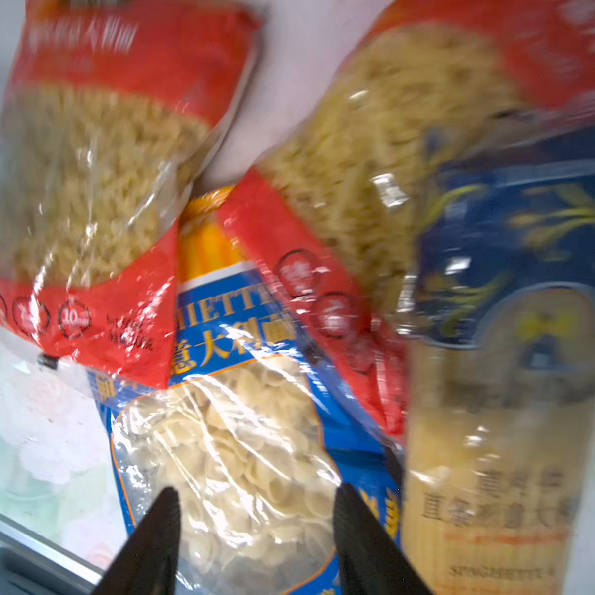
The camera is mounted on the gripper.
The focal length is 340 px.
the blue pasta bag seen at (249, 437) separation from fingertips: 87 millimeters
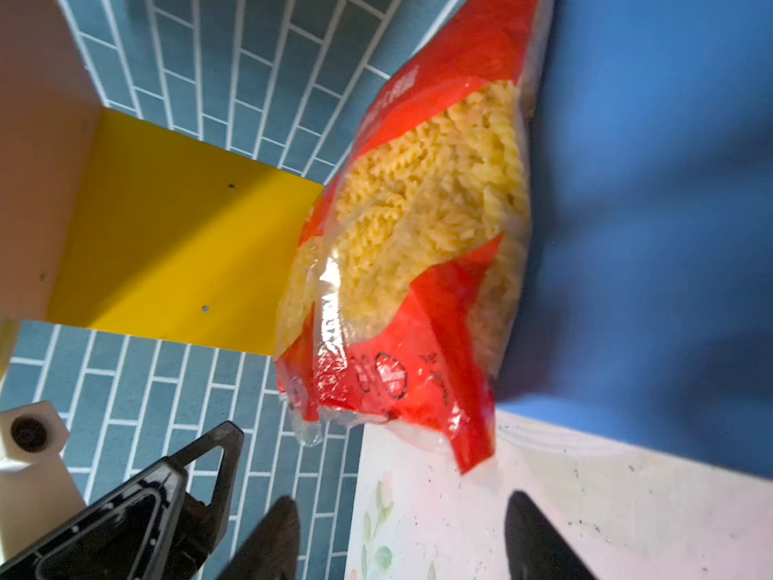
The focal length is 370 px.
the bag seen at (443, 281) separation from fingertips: 72 millimeters
